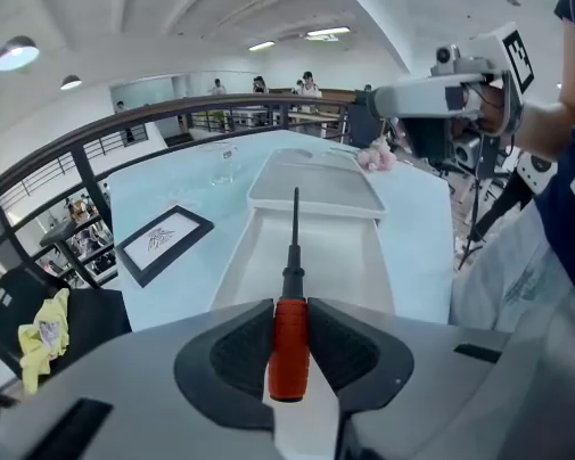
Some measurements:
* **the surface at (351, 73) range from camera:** 144.8 inches.
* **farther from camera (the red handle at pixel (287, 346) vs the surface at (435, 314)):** The surface at (435, 314).
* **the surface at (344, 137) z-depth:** 79.8 inches.
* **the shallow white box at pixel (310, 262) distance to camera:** 9.5 inches.
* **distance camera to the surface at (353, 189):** 10.4 inches.
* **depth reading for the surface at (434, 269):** 9.7 inches.
